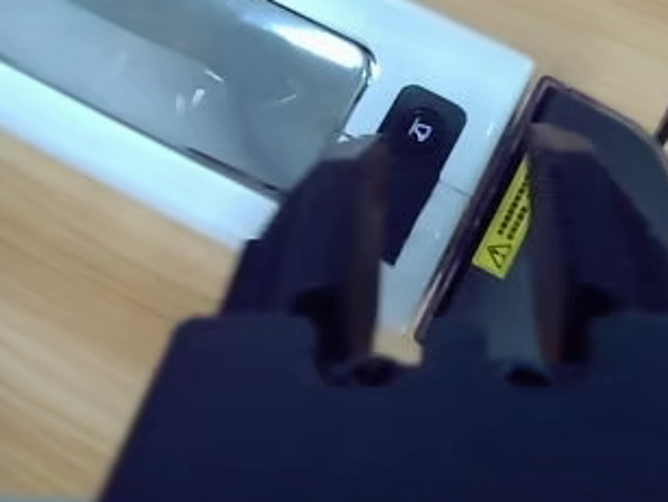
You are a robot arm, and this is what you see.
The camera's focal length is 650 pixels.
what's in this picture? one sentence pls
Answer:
A close-up of a dark two-fingered gripper over a white appliance with a clear window, a black button and a dark section with a yellow warning label, on a light wood-look surface.
The spot at (x=3, y=242) — depth, in centimetres?
Answer:
Around 45.0cm
Quick one: depth of the machine seen at (x=155, y=57), in centimetres?
Answer:
Around 18.7cm
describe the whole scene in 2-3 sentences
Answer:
A dark gripper fills the bottom of the frame, with its two fingers reaching up over a device lying at an angle across the view. The device has a white body with a shiny transparent panel and a black button with a white icon, plus a dark part on the right carrying a yellow warning sticker. The background is a light wood-grain surface, and the image is a bit blurry.
